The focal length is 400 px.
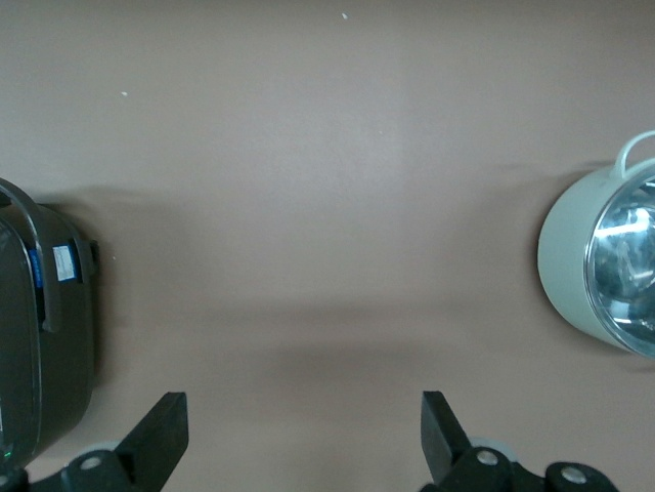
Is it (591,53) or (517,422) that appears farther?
(517,422)

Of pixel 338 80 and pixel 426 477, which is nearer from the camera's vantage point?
pixel 338 80

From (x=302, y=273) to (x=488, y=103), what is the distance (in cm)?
35.9

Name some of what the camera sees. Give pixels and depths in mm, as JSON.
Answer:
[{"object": "large black cooker", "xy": [41, 338], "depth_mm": 462}]

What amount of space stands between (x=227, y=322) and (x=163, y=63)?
38.9 cm

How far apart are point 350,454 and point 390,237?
34.2 cm

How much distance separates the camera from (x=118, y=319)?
0.606 metres

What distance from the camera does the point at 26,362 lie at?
0.458 meters

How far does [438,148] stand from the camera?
56.5 cm

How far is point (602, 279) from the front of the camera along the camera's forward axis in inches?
20.03

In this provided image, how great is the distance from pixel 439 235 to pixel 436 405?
0.462m

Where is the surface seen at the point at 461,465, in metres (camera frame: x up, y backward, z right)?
(-0.056, -0.103, 0.034)

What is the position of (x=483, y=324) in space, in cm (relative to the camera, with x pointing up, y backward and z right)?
(-10.9, -58.6, 22.7)

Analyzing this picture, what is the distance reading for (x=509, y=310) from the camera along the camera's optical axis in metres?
0.583

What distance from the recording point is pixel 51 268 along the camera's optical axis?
46.4 cm

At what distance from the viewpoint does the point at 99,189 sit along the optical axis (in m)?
0.588

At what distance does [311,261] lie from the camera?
23.08 inches
